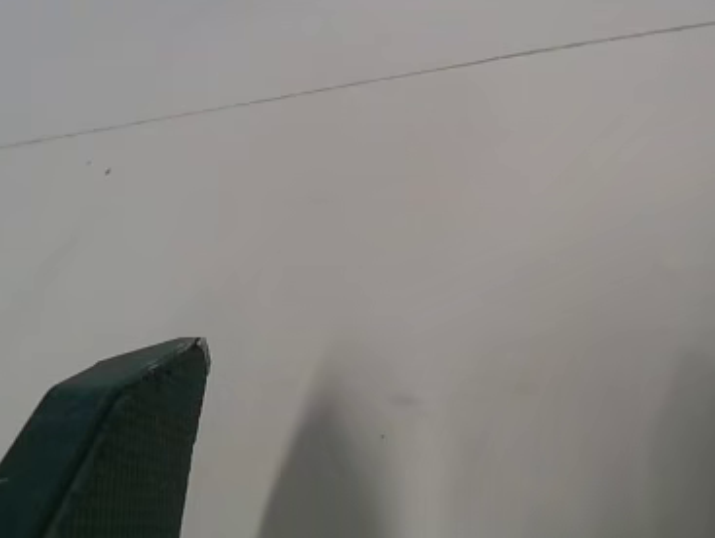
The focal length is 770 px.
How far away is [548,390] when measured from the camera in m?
0.119

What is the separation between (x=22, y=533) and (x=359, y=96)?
0.175m

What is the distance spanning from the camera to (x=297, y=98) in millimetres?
231

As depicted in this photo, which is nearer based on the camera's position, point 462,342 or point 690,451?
point 690,451

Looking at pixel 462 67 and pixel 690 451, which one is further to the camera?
pixel 462 67

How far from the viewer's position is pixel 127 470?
7.3 cm

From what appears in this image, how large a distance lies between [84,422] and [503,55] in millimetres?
167

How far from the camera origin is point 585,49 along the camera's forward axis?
0.194 m

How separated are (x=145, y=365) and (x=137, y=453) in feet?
0.035

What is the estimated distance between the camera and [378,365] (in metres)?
0.136

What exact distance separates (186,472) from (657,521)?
61mm

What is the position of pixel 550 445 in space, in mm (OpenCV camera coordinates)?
(29, 26, 112)

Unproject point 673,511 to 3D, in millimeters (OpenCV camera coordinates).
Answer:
(42, 32, 98)

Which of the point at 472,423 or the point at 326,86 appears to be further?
the point at 326,86

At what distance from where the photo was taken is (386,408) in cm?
12.8

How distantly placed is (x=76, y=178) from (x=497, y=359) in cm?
16.5

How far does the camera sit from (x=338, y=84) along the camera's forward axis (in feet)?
0.749

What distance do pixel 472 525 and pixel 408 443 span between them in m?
0.019

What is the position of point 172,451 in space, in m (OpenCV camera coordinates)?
(-0.021, 0.021, 0.088)

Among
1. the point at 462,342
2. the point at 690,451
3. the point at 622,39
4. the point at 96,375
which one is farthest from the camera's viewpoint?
the point at 622,39

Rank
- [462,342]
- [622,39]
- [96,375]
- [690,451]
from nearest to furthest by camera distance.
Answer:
[96,375] < [690,451] < [462,342] < [622,39]

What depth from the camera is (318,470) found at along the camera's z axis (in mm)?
123

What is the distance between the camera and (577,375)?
119 mm
